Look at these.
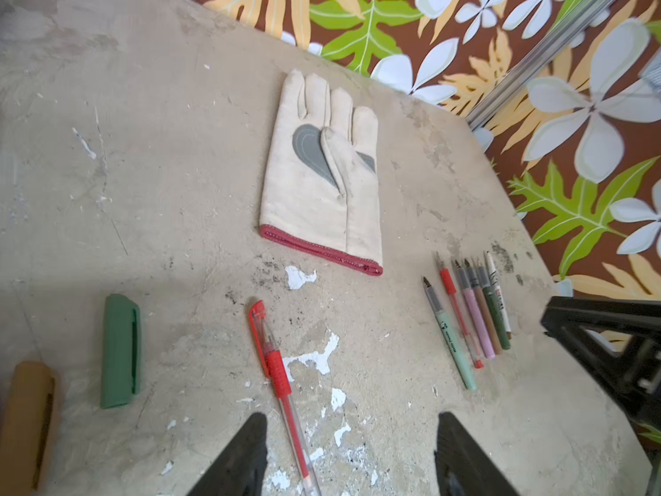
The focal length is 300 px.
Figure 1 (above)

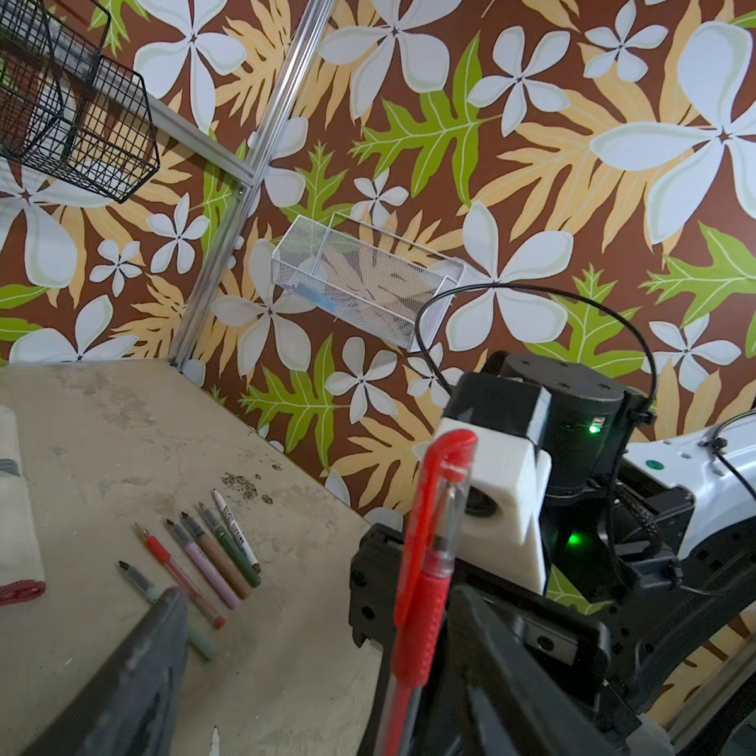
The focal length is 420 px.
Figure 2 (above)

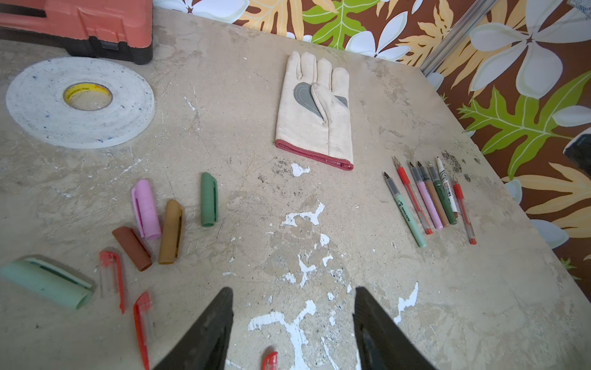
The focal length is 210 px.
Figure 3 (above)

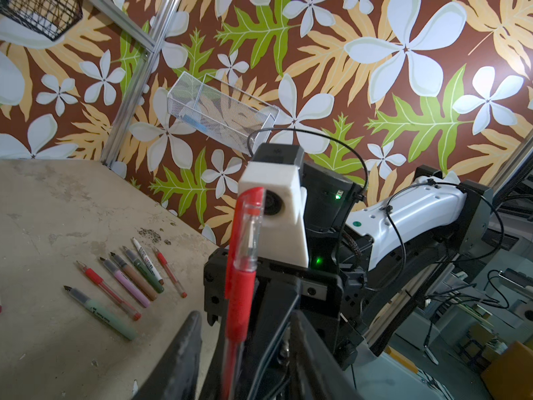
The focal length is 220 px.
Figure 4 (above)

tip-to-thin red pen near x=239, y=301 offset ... Left by 2 mm, up by 13 mm, forward by 2 mm
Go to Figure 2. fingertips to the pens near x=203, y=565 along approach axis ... 254 mm
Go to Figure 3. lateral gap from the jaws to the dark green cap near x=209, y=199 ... Left by 89 mm
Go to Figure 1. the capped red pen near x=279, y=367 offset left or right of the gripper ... Left by 48 mm
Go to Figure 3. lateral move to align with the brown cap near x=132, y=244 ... Left by 140 mm
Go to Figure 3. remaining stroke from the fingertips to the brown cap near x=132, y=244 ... 80 mm
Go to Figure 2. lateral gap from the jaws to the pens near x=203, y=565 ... Left by 117 mm
